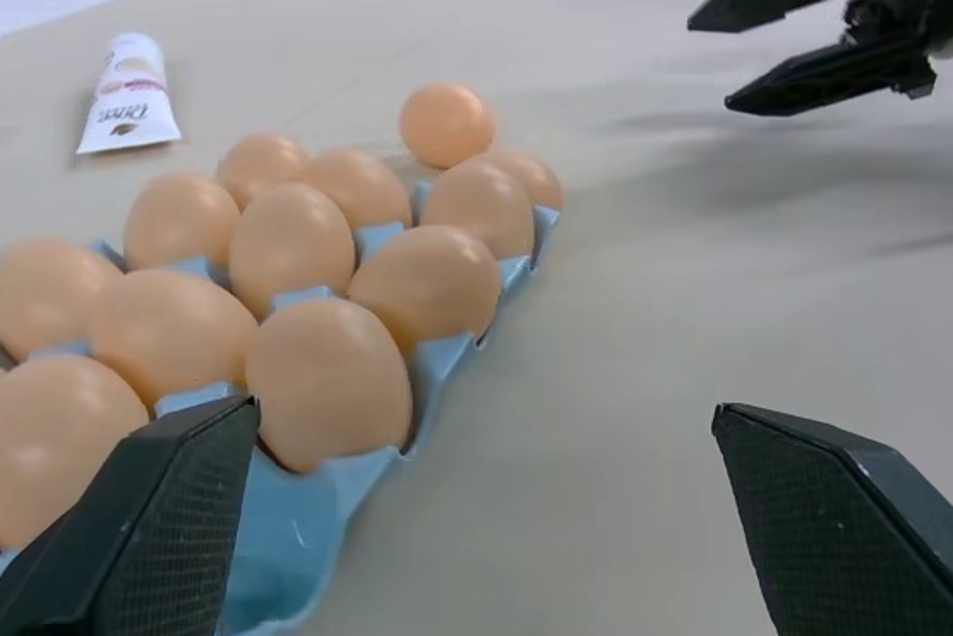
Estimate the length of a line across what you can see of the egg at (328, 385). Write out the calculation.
Real size ≈ 4.2 cm
Edge pixels: (304, 300), (348, 455)
Size in pixels = √((348 − 304)² + (455 − 300)²) = 161 px
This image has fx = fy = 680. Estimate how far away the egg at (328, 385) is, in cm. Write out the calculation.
Depth = focal length × real size ÷ size in pixels = 680 × 4.2 ÷ 161 = 17.7 cm
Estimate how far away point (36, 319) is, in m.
0.19
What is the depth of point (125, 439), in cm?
7.6
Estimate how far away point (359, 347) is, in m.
0.17
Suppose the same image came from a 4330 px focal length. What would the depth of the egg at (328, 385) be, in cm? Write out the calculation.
Depth = focal length × real size ÷ size in pixels = 4330 × 4.2 ÷ 161 = 113.0 cm
